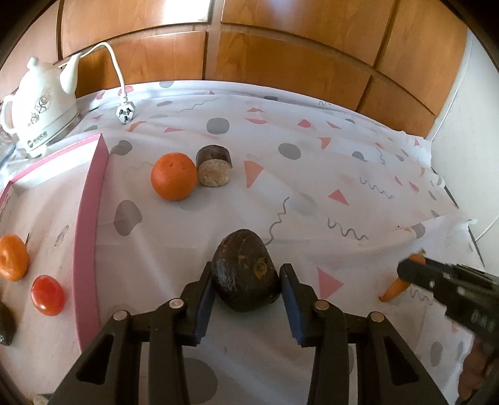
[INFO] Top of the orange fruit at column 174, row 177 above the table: 0.031 m
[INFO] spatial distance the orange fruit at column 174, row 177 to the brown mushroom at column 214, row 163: 0.036 m
